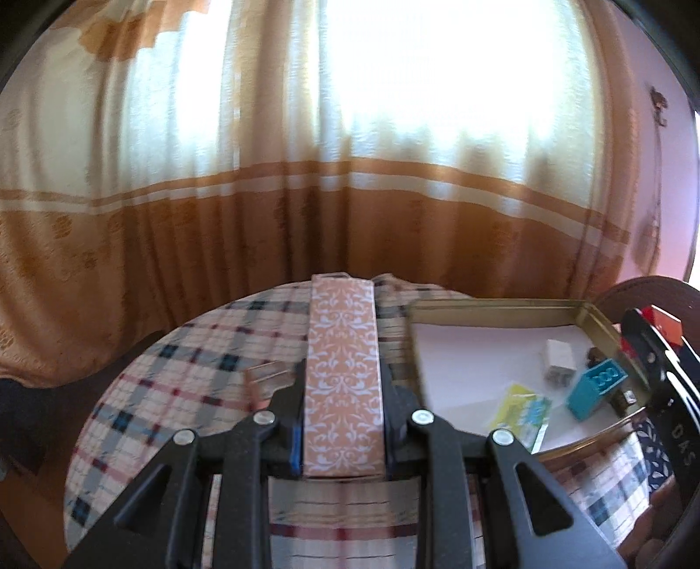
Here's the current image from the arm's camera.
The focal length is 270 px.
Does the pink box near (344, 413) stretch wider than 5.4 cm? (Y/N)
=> N
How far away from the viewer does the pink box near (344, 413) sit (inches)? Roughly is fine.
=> 3 in
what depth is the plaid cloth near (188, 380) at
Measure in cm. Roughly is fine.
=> 23 cm
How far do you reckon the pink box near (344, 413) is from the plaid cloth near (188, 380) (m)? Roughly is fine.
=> 0.23 m
